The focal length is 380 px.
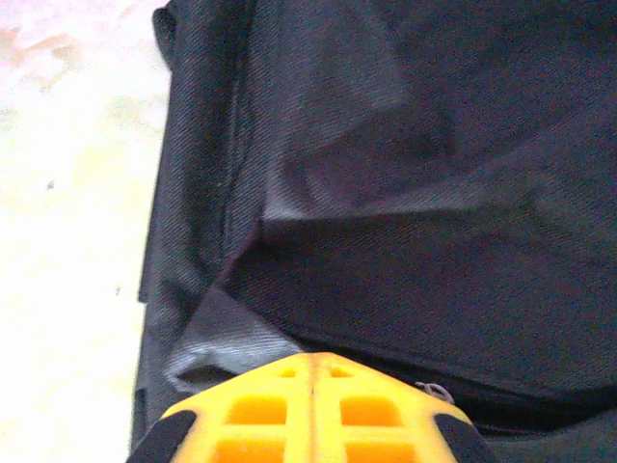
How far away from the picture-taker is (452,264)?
16.5 centimetres

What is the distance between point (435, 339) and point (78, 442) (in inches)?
7.05

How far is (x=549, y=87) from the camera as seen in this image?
18.5cm

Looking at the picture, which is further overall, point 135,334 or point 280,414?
point 135,334

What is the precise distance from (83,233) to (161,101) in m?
0.077

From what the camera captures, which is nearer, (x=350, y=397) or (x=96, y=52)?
(x=350, y=397)

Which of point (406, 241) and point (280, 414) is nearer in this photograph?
point (280, 414)

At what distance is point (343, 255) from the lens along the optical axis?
15.2 centimetres

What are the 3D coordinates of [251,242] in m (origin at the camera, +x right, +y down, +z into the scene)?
(-0.021, 0.004, 0.141)

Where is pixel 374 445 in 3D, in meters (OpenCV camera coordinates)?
(0.010, 0.033, 0.059)

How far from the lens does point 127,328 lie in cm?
19.0

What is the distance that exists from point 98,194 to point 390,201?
143mm

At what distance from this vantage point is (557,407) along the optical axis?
0.153m

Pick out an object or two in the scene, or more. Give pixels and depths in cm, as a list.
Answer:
- student bag (415, 193): 16.1 cm

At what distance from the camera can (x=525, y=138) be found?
0.595 ft

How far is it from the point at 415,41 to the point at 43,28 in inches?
7.11

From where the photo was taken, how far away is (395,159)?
16.4cm

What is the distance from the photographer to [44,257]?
184mm
